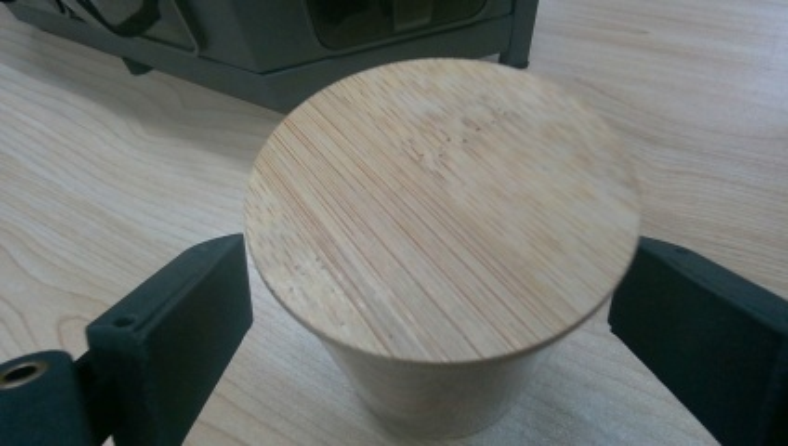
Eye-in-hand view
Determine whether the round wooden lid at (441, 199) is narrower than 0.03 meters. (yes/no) no
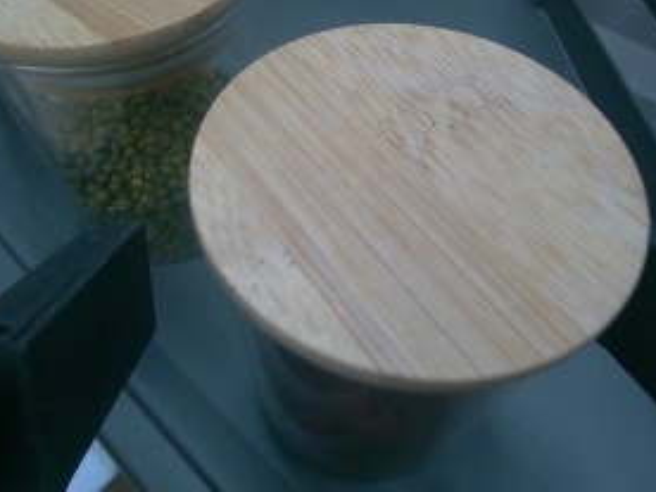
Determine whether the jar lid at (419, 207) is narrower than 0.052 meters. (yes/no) no
